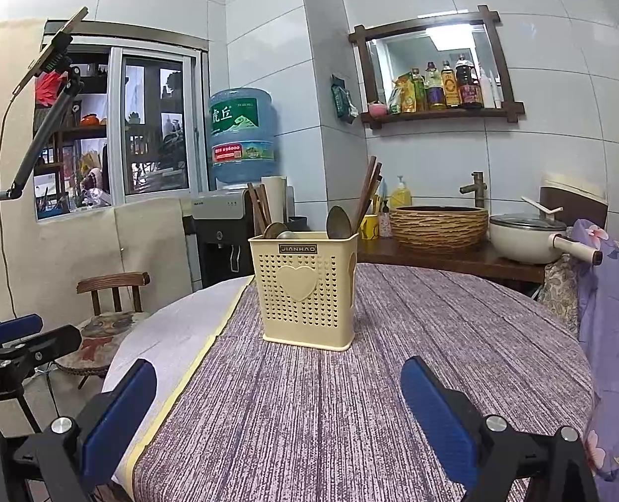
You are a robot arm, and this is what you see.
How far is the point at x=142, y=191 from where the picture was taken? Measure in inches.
43.0 inches

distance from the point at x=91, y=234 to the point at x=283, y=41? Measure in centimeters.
110.8 centimeters

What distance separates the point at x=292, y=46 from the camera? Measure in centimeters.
109.0 centimeters

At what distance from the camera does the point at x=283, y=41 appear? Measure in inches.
43.5 inches

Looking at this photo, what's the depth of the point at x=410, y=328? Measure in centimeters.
45.2 centimeters

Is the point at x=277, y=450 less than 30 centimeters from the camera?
yes

